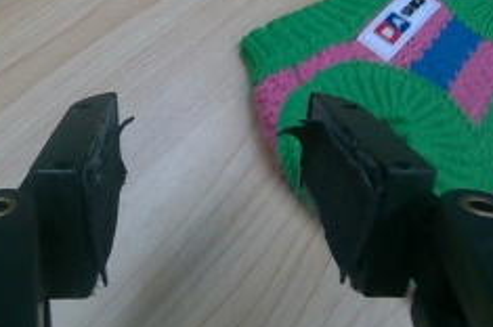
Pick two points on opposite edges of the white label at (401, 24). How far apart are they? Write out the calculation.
Real span: about 1.4 cm
Edge pixels: (385, 8), (412, 35)
Apparent span = sqrt((412 - 385)^2 + (35 - 8)^2) = 38 px
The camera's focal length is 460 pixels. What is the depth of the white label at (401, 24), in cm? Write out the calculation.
Distance from the camera = focal length * real span / apparent span = 460 * 1.4 / 38 = 16.9 cm
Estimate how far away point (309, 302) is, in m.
0.130
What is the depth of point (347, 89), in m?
0.155
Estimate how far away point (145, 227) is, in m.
0.140
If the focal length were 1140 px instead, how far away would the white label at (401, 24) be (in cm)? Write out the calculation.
Distance from the camera = focal length * real span / apparent span = 1140 * 1.4 / 38 = 42.0 cm
